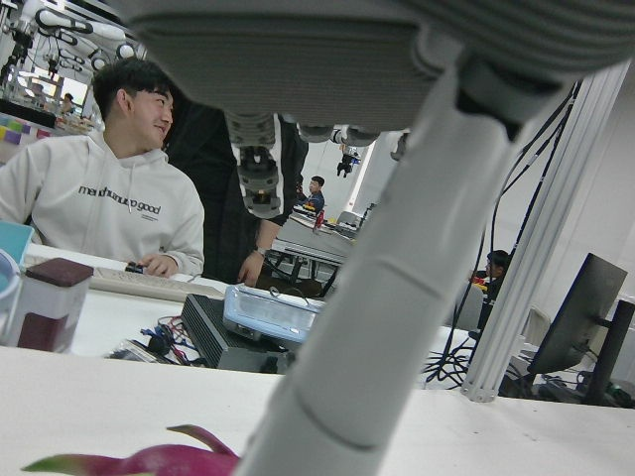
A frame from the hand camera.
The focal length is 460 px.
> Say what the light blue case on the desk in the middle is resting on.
The light blue case is resting on a dark grey box-shaped device.
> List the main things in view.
People, robot parts, a dragon fruit, a keyboard, a monitor, a light blue case, a dark box-shaped device, cables, a metal post and white tables.
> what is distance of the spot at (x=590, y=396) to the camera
1.20 meters
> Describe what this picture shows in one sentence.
A tilted view of a bright robotics workspace shows a smiling person in a white hoodie at a desk, with a blurry grey and white robot part across the foreground and other people and equipment behind.
